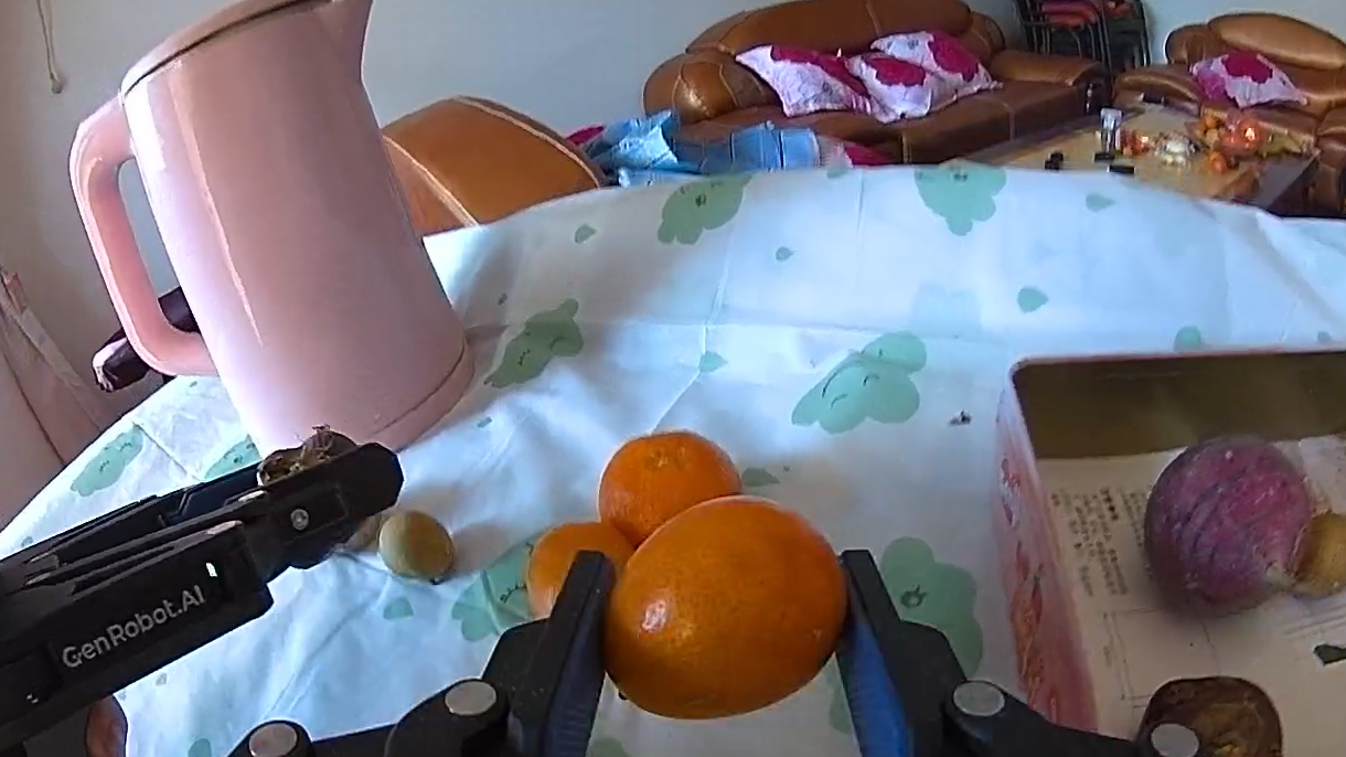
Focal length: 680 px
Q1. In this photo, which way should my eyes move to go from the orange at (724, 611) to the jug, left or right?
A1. Left.

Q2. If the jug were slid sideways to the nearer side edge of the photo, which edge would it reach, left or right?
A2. Left.

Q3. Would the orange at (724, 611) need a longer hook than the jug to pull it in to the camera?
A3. No.

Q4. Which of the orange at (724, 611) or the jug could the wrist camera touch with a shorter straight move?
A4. The orange.

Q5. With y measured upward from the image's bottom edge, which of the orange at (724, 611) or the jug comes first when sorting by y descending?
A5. The jug.

